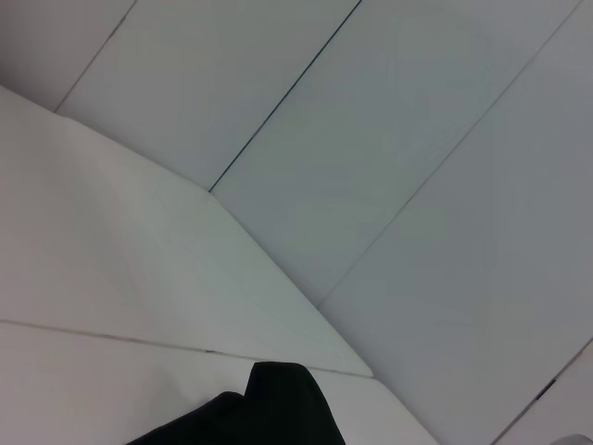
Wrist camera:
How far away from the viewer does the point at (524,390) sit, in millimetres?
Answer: 850 millimetres
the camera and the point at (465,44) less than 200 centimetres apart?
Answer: Yes
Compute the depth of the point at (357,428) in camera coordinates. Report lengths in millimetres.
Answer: 700 millimetres
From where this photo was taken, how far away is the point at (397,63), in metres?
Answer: 1.073 metres
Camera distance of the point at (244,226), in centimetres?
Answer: 117.3 centimetres
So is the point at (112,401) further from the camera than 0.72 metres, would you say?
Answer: No
